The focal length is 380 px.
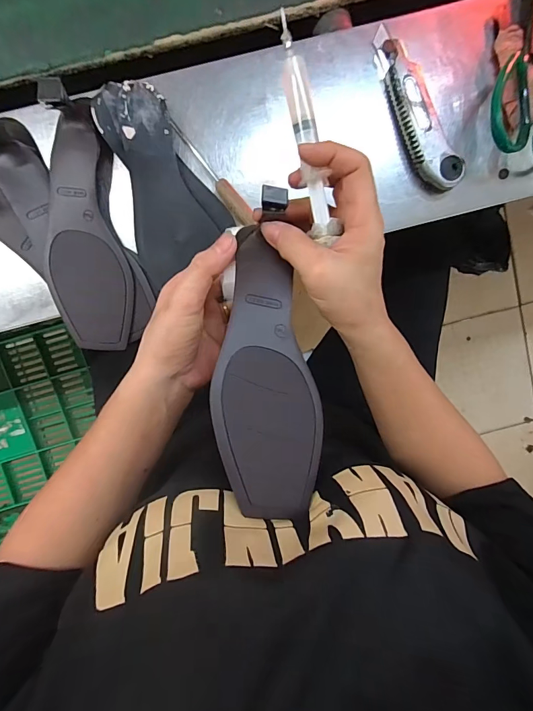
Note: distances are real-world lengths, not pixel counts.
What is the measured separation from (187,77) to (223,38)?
2.50 inches

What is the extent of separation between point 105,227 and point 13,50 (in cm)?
20.0

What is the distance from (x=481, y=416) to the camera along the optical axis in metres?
1.29

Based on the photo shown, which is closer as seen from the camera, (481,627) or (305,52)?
(481,627)

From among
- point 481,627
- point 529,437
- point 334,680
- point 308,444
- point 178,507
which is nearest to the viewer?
point 334,680

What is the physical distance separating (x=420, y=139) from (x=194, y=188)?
22.5 centimetres

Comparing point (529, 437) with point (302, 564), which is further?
point (529, 437)

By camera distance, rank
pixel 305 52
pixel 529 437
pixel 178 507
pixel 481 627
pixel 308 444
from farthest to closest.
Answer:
pixel 529 437 → pixel 305 52 → pixel 308 444 → pixel 178 507 → pixel 481 627

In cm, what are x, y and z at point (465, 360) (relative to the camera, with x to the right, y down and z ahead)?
(66.0, 1.7, 124.4)

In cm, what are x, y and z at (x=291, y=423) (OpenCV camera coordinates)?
(1.7, 4.8, 26.3)

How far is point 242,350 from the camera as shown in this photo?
257 mm

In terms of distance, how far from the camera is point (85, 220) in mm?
355

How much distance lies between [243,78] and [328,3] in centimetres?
12.2

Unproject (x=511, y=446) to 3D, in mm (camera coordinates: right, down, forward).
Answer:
(876, 323, 1339)

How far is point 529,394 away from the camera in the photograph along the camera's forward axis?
51.36 inches

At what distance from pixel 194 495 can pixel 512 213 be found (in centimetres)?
144.3

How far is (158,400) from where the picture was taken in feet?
0.94

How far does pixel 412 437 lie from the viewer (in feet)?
1.09

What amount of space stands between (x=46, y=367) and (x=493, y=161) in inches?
26.46

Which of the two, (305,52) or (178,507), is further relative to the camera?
(305,52)

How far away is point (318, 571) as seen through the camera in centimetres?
20.1

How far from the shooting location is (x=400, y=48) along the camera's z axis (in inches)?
14.19

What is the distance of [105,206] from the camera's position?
368 millimetres
